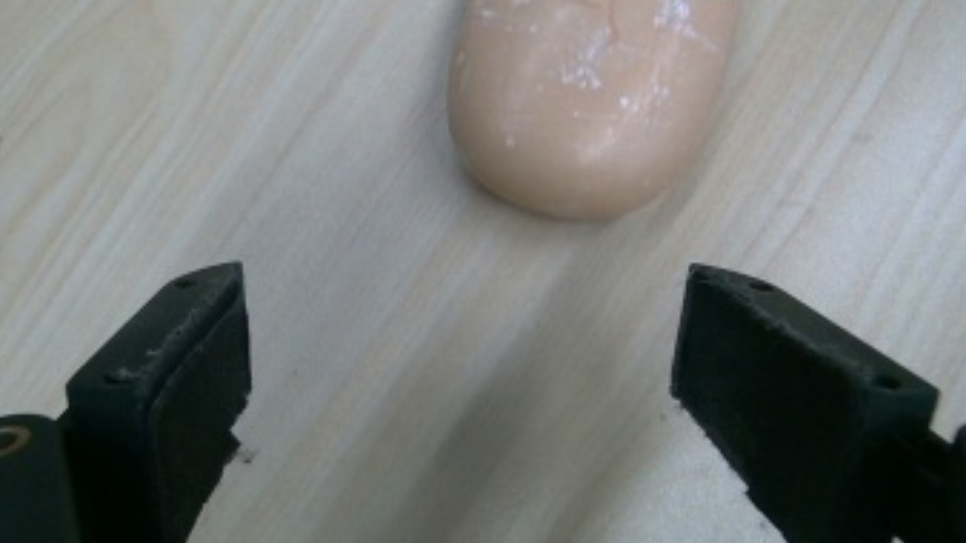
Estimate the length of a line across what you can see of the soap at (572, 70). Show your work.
Physical span ≈ 5.6 cm
Edge pixels: (450, 70), (724, 70)
Span in pixels = 724 - 450 = 274 px
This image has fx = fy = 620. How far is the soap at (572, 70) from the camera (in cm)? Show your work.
Depth = focal length * physical span / span in pixels = 620 * 5.6 / 274 = 12.7 cm
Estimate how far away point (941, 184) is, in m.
0.14
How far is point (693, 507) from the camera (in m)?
0.13
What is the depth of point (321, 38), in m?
0.16
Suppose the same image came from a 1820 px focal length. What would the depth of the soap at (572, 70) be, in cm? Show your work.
Depth = focal length * physical span / span in pixels = 1820 * 5.6 / 274 = 37.2 cm
